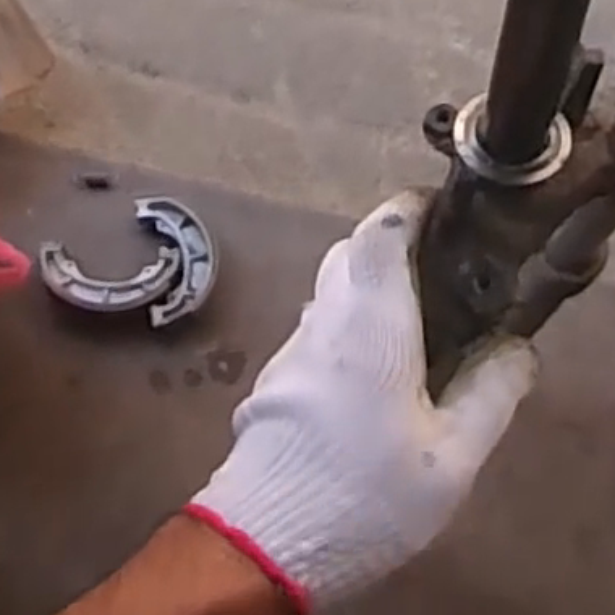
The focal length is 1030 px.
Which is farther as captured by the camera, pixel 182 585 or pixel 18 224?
pixel 18 224

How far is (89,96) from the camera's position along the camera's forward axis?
0.889m

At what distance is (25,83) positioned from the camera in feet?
2.754

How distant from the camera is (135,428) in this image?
2.483 feet

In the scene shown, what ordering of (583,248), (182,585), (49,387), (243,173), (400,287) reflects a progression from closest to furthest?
(182,585)
(400,287)
(583,248)
(49,387)
(243,173)

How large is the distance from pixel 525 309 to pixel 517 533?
0.728 feet

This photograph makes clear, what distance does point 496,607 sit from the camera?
0.736 meters

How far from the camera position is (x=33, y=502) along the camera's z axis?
0.725 m

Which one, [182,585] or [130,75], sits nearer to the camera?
[182,585]

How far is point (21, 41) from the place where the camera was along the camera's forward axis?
0.842m

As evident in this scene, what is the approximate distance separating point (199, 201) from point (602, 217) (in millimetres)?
376

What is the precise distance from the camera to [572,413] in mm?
794

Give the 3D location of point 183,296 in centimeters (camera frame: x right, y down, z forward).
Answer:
(-9.5, -0.8, 79.0)

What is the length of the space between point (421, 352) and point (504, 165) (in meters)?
0.078

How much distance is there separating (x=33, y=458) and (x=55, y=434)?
0.024m

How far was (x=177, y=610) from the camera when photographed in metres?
0.323

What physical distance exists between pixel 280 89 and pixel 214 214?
0.528ft

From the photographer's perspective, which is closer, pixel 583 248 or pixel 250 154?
pixel 583 248

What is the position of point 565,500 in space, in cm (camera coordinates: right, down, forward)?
(19.2, 14.4, 77.3)

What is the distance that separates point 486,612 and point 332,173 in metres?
0.365

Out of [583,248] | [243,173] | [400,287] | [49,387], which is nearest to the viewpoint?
[400,287]

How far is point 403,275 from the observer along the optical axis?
1.208 ft

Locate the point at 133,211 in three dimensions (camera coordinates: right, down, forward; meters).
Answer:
(-0.138, -0.076, 0.815)
